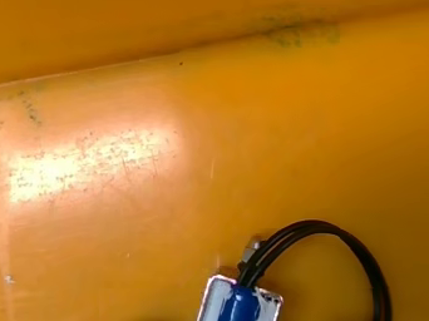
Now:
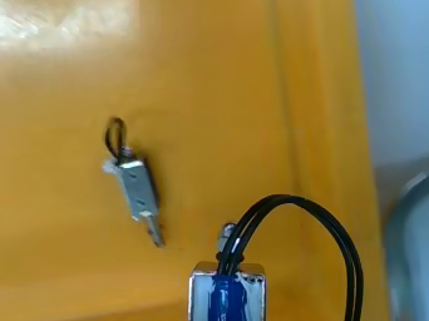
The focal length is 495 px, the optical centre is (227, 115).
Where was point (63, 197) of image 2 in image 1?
out of view
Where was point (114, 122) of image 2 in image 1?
out of view
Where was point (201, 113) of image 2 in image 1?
out of view
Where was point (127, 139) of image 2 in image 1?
out of view
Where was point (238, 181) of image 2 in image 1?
out of view
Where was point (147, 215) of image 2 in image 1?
out of view
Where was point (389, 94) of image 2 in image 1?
out of view
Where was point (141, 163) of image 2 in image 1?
out of view
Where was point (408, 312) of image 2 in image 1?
out of view
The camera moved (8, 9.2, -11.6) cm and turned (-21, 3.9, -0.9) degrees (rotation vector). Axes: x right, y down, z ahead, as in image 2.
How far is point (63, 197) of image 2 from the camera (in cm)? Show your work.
Match in image 1: out of view, so can't triangulate
Estimated depth ≈ 26.1 cm
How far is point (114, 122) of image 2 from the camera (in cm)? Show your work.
Match in image 1: out of view, so can't triangulate
Estimated depth ≈ 25.4 cm
